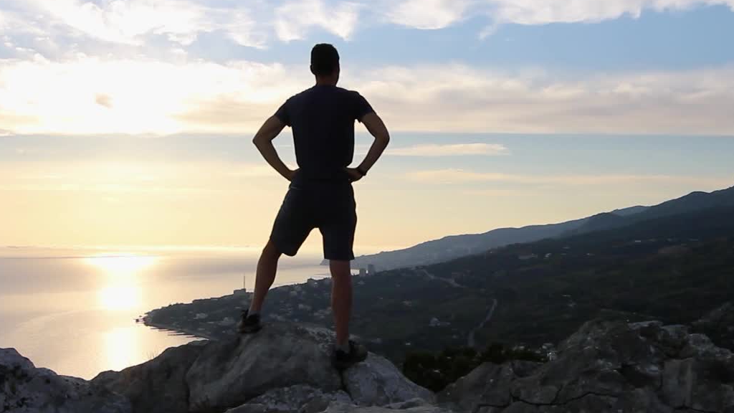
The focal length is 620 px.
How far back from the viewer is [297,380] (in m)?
7.95

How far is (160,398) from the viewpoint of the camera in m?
8.28

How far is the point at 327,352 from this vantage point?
858 centimetres

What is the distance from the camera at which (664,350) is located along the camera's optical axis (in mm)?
9176

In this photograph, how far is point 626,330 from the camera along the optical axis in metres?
9.24

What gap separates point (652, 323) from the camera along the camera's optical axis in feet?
31.8

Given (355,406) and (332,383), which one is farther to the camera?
(332,383)

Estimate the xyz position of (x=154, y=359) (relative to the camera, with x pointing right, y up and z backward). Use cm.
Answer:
(-299, -216, -881)

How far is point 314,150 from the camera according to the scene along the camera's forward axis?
7669mm

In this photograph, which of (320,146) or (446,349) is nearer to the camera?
(320,146)

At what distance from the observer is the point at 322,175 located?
302 inches

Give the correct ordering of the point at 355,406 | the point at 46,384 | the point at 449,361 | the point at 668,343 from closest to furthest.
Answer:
the point at 355,406, the point at 46,384, the point at 668,343, the point at 449,361

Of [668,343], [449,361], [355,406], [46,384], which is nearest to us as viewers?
[355,406]

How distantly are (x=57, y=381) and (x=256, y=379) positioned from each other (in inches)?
91.7

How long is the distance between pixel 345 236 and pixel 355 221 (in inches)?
9.5

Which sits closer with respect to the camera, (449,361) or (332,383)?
(332,383)

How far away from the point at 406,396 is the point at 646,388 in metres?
3.20

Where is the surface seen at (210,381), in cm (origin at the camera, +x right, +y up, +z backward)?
(-206, -231, -821)

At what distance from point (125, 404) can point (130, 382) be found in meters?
0.61

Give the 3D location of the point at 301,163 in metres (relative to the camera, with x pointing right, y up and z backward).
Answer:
(-0.82, 0.54, -7.77)

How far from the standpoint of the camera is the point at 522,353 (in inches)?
1668

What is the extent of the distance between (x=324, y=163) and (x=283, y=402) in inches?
114

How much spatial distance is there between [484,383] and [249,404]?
15.5 ft
